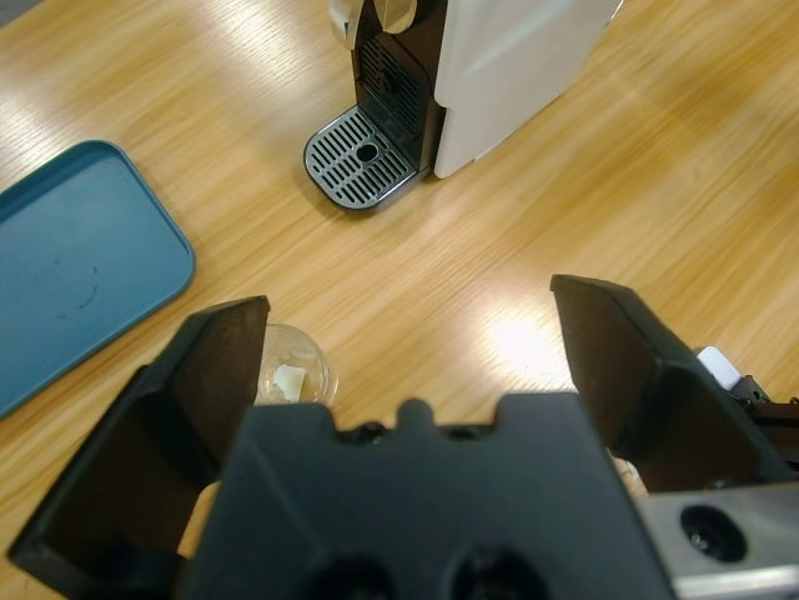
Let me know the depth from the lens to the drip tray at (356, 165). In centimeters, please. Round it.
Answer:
Maybe 32 centimeters.
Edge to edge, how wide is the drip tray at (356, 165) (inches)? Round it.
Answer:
Somewhere near 3 inches.
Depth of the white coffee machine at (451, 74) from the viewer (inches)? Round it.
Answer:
Its depth is about 9 inches.
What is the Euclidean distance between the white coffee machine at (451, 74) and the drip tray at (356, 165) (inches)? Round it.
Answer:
Around 5 inches, point to point.
